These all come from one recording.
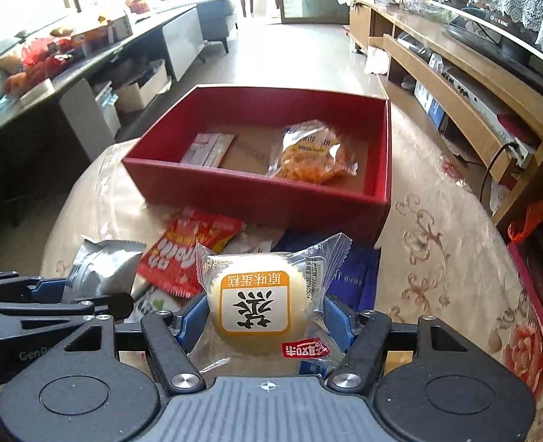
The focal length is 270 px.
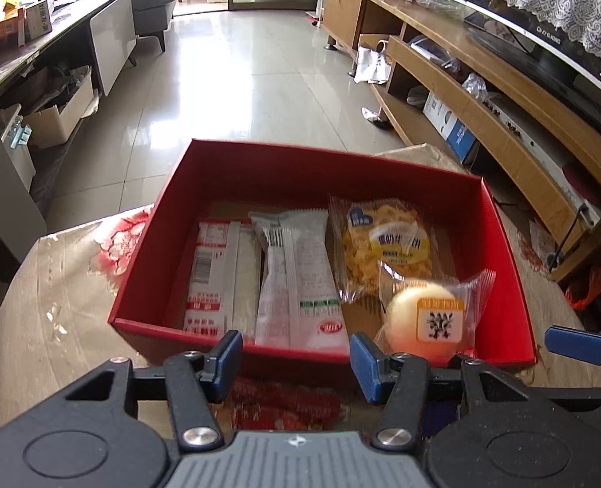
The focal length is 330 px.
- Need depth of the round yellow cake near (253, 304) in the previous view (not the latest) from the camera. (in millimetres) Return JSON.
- {"result_mm": 115}
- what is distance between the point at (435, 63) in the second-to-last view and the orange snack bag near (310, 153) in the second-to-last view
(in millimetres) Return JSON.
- {"result_mm": 484}
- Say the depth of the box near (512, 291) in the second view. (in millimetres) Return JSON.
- {"result_mm": 216}
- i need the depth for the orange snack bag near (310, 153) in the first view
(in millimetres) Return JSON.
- {"result_mm": 297}
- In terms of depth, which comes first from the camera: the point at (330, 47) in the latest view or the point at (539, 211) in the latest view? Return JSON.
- {"result": "point at (539, 211) in the latest view"}
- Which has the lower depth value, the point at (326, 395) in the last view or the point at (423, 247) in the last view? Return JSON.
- {"result": "point at (326, 395) in the last view"}
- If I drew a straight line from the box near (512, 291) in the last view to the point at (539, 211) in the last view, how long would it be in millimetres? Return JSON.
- {"result_mm": 282}
